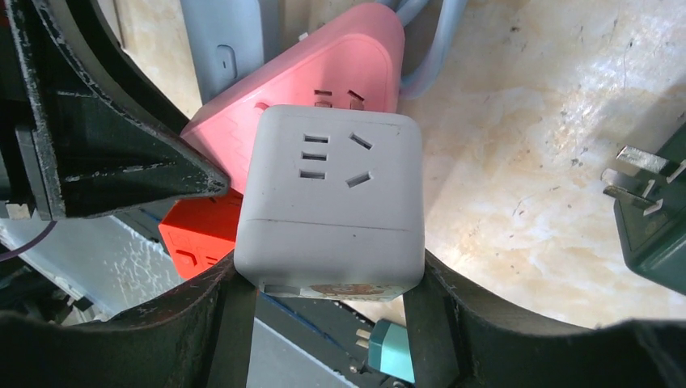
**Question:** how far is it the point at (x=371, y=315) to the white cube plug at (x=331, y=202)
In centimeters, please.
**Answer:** 24.3 centimeters

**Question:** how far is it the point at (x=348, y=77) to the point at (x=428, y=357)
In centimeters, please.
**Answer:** 10.5 centimeters

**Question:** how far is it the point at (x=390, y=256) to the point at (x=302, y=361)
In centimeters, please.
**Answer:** 38.1 centimeters

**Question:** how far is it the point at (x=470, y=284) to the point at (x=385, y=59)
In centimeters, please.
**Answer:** 8.7 centimeters

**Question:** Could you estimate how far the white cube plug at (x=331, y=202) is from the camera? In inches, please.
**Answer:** 4.3 inches

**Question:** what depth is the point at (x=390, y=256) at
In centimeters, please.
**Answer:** 10.5 centimeters

